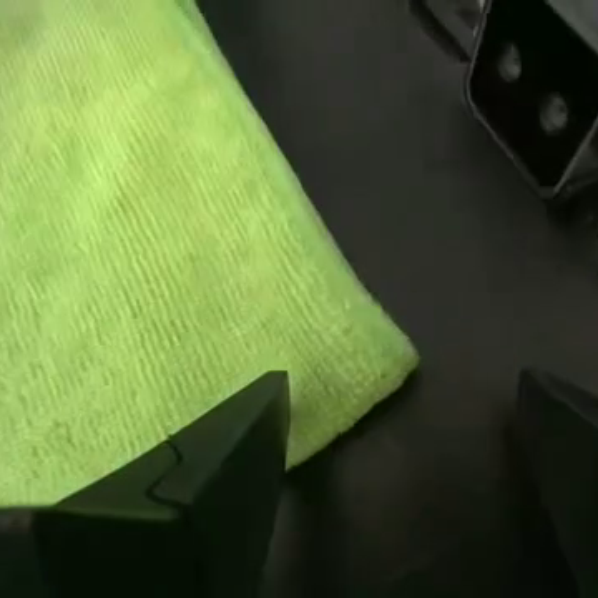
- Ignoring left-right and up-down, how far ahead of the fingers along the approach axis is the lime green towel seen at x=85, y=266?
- Around 4.1 cm.
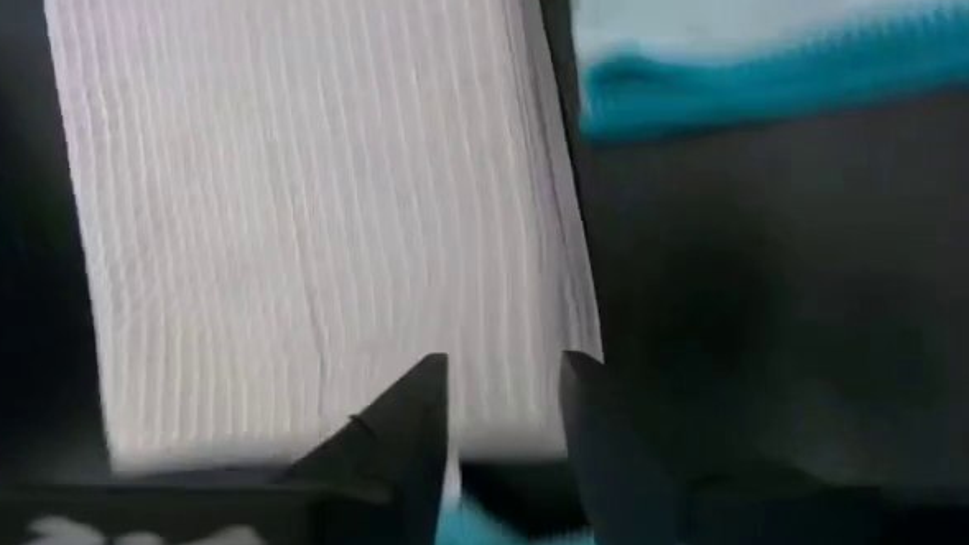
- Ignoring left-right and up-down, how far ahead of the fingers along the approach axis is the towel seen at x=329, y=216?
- Around 8.9 cm.
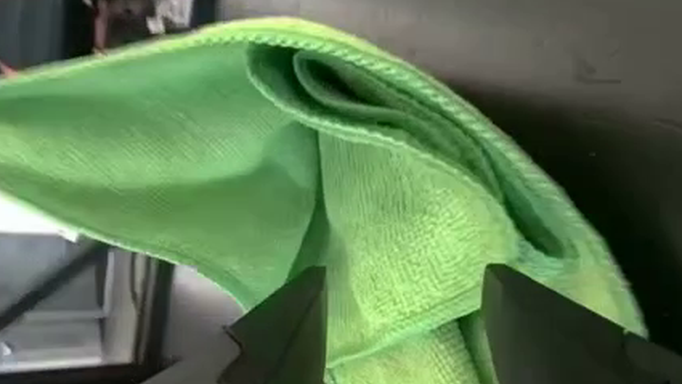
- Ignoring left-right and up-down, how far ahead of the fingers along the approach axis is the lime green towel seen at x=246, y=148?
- Around 6.9 cm.
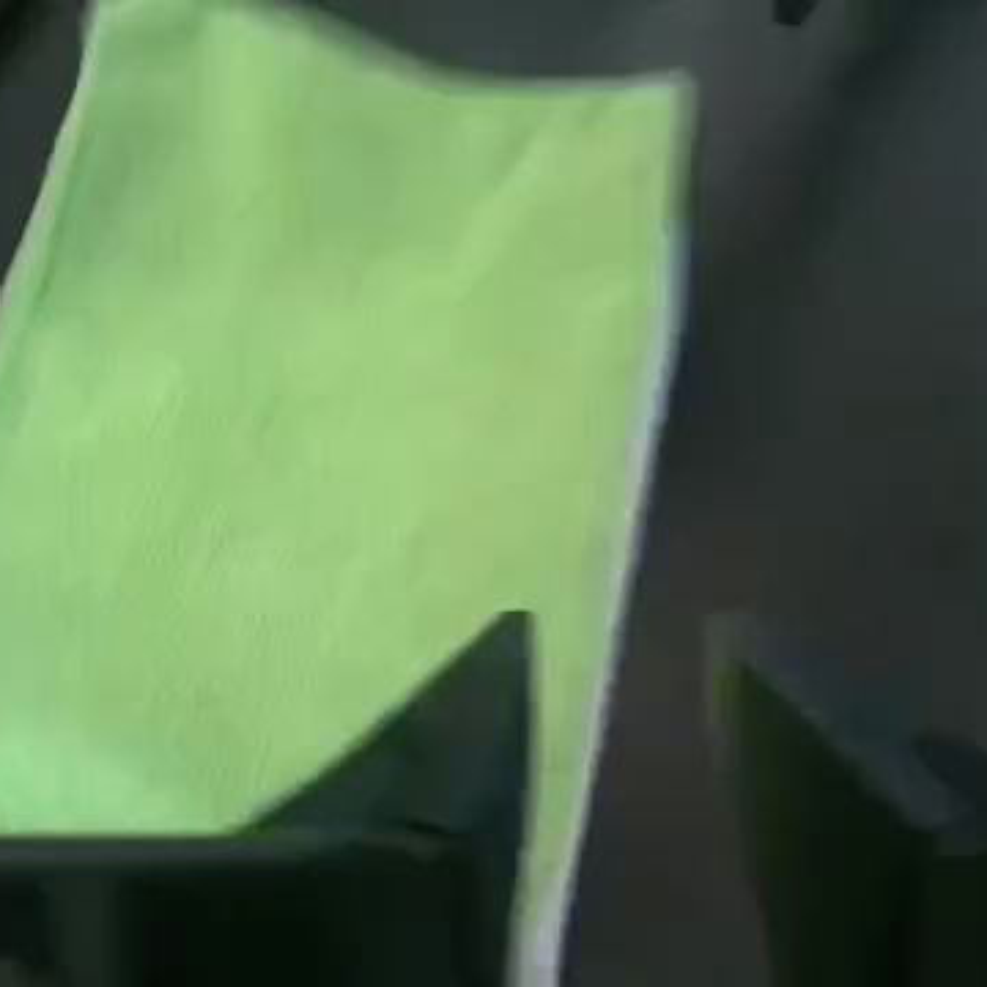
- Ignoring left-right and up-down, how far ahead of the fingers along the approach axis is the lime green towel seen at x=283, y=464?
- Around 9.1 cm.
